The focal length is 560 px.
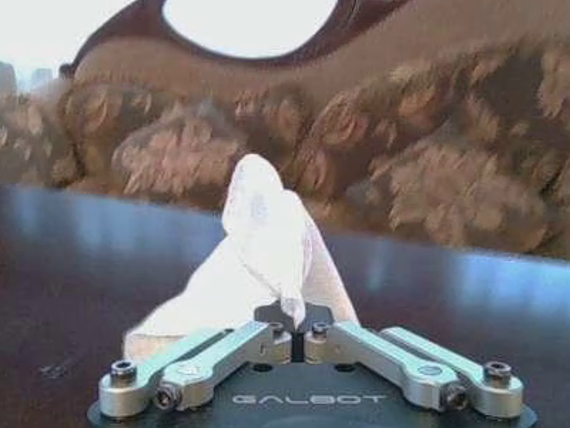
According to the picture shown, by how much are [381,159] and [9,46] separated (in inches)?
74.70

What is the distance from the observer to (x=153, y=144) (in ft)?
4.639

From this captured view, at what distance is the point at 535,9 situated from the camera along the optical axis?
145.3 cm

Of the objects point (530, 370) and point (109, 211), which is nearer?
point (530, 370)

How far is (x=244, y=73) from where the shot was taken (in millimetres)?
1641

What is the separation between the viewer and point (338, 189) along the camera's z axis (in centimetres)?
143.4

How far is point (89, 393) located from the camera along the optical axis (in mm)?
316

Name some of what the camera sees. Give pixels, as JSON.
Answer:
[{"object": "tissue", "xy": [261, 248]}]

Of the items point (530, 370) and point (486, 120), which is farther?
point (486, 120)

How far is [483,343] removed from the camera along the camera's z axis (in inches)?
15.22

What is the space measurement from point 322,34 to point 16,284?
4.570ft

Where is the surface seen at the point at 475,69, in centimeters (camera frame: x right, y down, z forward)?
(45.8, -35.1, 134.8)

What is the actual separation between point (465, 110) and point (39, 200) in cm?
110.7

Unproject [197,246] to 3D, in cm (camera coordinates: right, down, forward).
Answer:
(-7.5, 2.7, 47.4)

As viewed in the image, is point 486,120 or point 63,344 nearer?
point 63,344

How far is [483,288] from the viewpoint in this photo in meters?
0.448

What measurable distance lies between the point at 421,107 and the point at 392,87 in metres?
0.090

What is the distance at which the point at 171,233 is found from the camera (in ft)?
1.605
